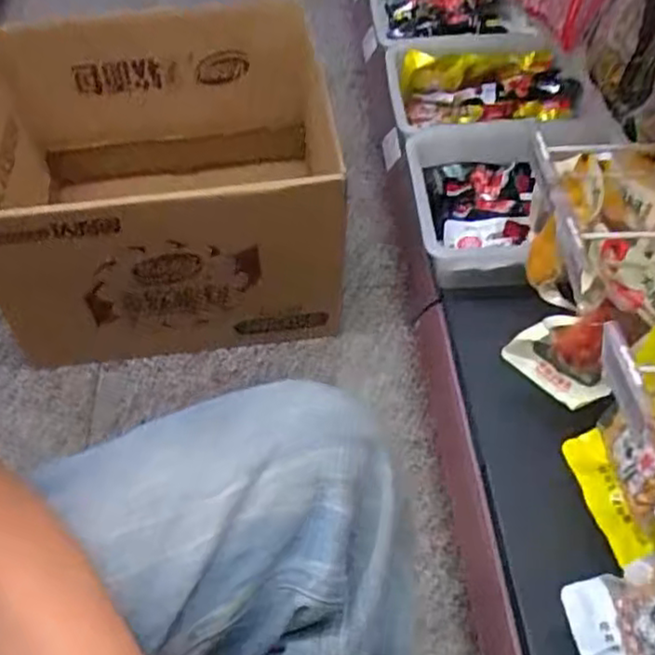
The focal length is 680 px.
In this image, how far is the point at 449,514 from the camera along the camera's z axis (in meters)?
0.864

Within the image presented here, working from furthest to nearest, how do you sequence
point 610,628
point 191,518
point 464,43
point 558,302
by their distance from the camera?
1. point 464,43
2. point 558,302
3. point 610,628
4. point 191,518

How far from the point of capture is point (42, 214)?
32.36 inches

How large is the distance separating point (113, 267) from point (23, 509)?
2.008 feet

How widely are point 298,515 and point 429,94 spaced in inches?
40.51

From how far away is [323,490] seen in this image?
1.325 ft

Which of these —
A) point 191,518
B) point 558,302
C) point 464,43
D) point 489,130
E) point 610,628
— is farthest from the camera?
point 464,43

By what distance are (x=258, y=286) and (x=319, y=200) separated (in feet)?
0.565

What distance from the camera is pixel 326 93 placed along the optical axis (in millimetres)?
1207

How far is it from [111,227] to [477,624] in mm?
641

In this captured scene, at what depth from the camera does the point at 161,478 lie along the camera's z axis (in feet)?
1.354

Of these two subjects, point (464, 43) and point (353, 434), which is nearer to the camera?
point (353, 434)

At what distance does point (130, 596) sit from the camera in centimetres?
38.6

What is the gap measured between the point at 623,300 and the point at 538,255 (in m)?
0.137

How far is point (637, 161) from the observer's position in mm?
678

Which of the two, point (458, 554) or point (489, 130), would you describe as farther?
point (489, 130)

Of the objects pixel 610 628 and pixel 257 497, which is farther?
pixel 610 628

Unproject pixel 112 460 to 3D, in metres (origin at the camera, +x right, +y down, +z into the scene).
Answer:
(-0.138, 0.085, 0.433)

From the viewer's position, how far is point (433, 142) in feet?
3.444

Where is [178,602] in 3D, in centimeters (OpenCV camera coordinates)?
(-8.5, 15.6, 38.4)

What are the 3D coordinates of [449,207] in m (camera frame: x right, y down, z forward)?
(0.180, -0.177, 1.022)

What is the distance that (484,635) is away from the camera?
0.765 meters

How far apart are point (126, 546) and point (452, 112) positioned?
3.269 feet
